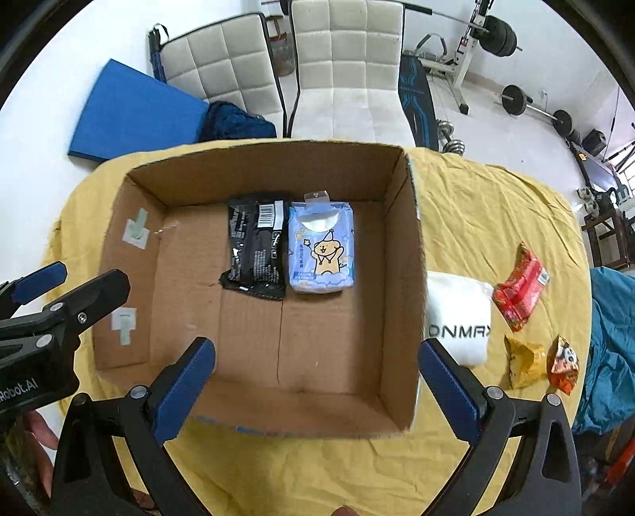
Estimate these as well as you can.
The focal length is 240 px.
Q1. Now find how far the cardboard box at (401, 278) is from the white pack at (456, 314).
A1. Straight line: 8.2 cm.

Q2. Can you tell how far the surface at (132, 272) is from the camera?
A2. The depth is 26.0 cm.

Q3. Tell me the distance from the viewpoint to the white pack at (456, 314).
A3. 23.1 cm.

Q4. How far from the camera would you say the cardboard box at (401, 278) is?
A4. Maybe 22.3 cm.

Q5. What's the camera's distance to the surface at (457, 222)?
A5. The surface at (457, 222) sits about 29.7 cm away.

